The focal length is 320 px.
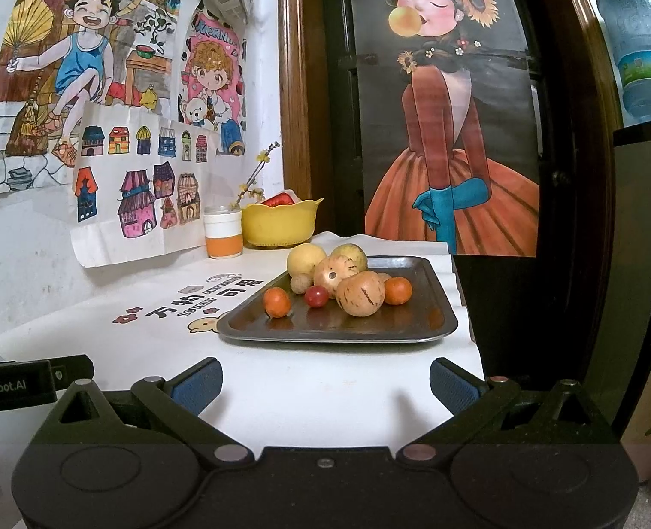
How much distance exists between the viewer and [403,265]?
480 mm

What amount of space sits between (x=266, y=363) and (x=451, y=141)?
3.048 ft

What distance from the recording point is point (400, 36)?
856 millimetres

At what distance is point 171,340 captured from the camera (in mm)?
262

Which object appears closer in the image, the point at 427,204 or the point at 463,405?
the point at 463,405

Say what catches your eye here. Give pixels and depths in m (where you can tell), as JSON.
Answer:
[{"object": "striped tan melon", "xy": [360, 293], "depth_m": 0.282}, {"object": "red cherry tomato", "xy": [316, 296], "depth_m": 0.330}, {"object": "dark metal tray", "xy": [413, 326]}, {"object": "poster", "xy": [447, 159], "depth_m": 0.918}, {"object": "yellow fruit", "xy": [306, 260], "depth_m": 0.405}, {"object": "yellow bowl", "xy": [278, 224], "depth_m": 0.670}]

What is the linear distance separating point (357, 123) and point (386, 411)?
968 millimetres

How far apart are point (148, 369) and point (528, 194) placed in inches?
42.24

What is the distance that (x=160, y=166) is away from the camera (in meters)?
0.49

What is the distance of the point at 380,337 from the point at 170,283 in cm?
37.4

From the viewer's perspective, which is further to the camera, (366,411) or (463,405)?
(366,411)

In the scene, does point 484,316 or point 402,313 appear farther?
point 484,316

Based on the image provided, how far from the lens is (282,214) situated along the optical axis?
65.9 cm

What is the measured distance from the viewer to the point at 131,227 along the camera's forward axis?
17.86 inches

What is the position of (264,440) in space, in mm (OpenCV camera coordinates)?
(-31, 89, 145)

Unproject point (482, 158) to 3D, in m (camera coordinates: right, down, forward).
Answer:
(0.492, -0.338, 0.887)

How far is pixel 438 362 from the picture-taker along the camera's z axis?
119 mm

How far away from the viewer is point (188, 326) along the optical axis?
11.47 inches
